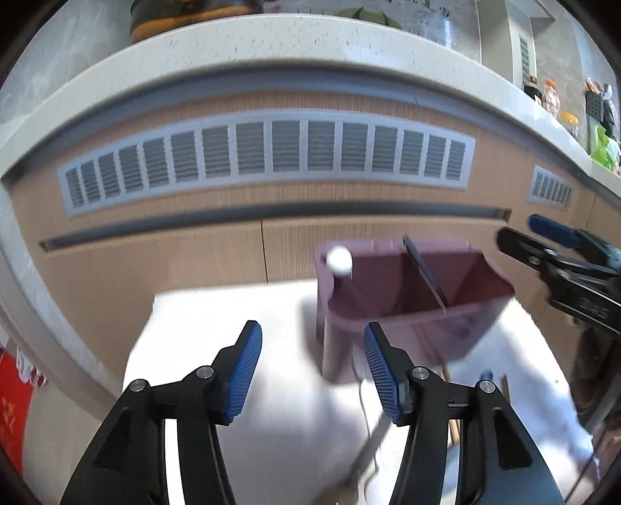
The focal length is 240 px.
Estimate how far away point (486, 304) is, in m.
0.155
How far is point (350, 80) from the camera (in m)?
0.196
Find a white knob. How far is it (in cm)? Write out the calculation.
Pixel: (339, 262)
Edges: (339, 245), (339, 276)
Apparent span = 276 - 245 = 31 px
Real span ≈ 2.6 cm
Distance = focal length × real span / apparent span = 240 × 2.6 / 31 = 20.1 cm
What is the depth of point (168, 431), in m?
0.152
